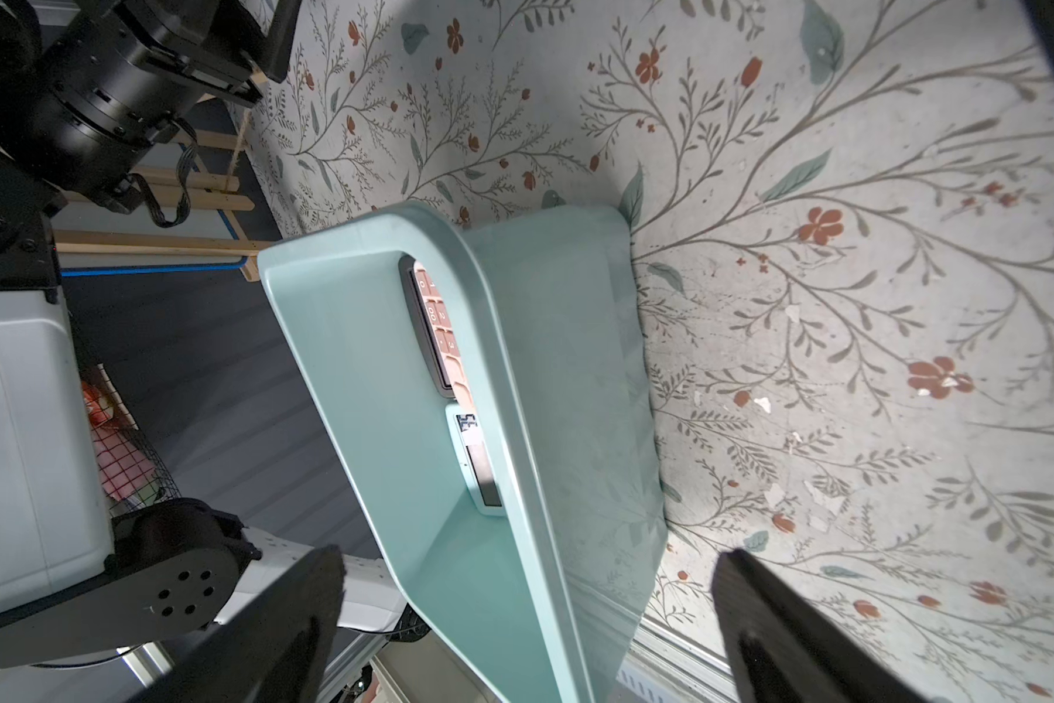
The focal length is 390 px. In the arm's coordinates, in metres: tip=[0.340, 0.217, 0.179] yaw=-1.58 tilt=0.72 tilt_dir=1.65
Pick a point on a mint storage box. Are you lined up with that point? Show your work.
Mint storage box: at (564, 365)
Spot straight below the gripper: (749, 317)
Error right in the image ≈ -0.046 m
Error up in the image ≈ 0.001 m
Image right, in the arm's axes = (cos(yaw), sin(yaw)) = (cos(-1.58), sin(-1.58)) = (-0.009, -1.000)
Image up, in the arm's axes = (-sin(yaw), cos(yaw)) = (1.000, -0.009)
Move = error right × image right + error up × image up = -0.046 × (-0.009, -1.000) + 0.001 × (1.000, -0.009) = (0.001, 0.046) m
Target = tip + move = (0.340, 0.217) + (0.001, 0.046) = (0.341, 0.263) m
Length of the move = √(0.001² + 0.046²) = 0.046 m
Lined up (within 0.02 m)? 0.046 ≥ 0.02, so no
